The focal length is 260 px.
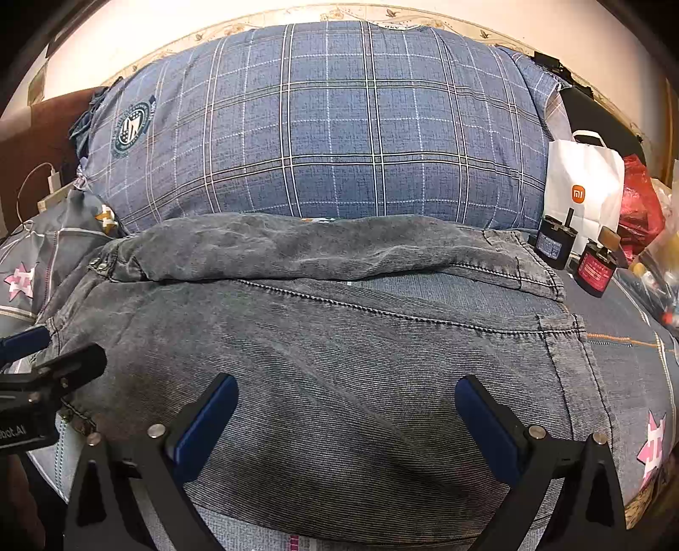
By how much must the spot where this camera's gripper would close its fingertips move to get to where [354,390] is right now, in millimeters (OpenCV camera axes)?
(5, 20, 13)

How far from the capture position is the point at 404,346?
6.50 inches

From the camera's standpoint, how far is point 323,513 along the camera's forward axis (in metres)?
0.086

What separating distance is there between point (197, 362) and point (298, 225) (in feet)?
0.534

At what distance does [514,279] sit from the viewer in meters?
0.209

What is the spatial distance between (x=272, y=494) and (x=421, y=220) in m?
0.271

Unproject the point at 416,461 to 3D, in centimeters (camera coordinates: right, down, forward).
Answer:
(3.6, 8.4, 10.6)

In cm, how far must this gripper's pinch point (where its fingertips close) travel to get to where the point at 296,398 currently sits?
3.8

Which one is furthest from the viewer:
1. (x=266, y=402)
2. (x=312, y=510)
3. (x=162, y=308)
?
(x=162, y=308)

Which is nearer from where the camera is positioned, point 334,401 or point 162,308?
point 334,401

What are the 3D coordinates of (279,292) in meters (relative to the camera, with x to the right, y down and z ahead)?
(-0.052, 0.000, 0.207)

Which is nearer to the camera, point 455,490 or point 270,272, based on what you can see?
point 455,490

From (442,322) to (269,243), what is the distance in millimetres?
162

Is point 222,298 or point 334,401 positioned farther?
point 222,298

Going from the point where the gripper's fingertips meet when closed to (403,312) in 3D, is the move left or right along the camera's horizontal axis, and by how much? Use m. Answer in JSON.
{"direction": "right", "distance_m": 0.043}

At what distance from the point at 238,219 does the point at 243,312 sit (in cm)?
11.3

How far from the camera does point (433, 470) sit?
3.96 inches

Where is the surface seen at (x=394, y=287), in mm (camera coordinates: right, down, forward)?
(42, -5, 213)

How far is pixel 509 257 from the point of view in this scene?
0.221 metres

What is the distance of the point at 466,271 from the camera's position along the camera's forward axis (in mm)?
219

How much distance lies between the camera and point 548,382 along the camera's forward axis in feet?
0.421

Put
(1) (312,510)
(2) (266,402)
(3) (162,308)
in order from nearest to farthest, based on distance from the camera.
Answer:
1. (1) (312,510)
2. (2) (266,402)
3. (3) (162,308)

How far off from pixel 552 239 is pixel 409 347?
24.7cm

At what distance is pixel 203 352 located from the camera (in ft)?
0.522

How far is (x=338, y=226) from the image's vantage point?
0.838 ft

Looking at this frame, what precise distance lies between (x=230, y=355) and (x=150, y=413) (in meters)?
0.071

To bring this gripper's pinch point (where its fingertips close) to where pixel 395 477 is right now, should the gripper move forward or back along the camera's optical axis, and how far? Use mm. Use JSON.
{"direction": "back", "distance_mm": 29}
